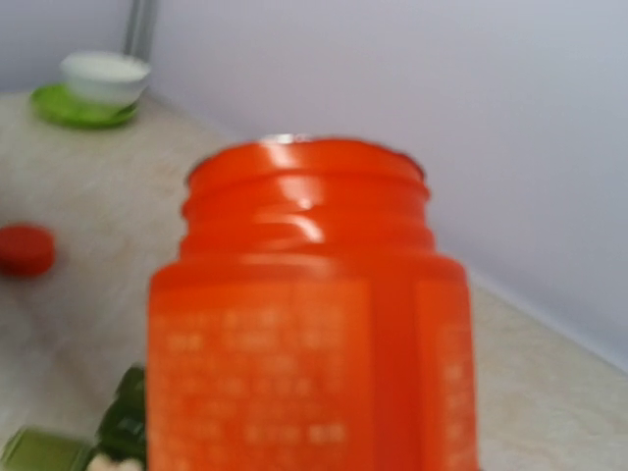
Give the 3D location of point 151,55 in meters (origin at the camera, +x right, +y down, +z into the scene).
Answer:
(-0.280, -0.320, 0.839)

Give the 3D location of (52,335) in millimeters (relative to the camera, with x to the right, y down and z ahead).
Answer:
(-178, 69, 321)

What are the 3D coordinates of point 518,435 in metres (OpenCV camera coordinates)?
(0.168, 0.161, 0.369)

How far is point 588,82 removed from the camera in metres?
0.476

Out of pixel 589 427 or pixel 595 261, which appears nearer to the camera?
pixel 589 427

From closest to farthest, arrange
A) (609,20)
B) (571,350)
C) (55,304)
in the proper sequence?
(55,304), (609,20), (571,350)

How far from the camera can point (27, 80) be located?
71.8 cm

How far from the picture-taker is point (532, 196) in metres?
0.542

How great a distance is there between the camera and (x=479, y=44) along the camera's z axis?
0.532 m

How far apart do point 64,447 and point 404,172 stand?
250 millimetres

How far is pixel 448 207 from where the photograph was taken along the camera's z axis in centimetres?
60.3

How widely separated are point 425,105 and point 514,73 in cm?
11.4

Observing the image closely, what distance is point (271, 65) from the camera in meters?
0.698

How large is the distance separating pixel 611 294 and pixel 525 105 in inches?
9.28

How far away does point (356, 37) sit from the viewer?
0.614 meters

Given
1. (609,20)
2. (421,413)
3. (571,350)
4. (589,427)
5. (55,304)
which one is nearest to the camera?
(421,413)

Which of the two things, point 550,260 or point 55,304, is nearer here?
point 55,304

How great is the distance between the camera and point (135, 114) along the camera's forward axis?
71.5 cm

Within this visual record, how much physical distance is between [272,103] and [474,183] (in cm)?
31.3

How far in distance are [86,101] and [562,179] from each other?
1.940 ft

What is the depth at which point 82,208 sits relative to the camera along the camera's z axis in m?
0.463

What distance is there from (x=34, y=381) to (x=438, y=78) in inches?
20.22

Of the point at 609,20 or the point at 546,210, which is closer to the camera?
the point at 609,20
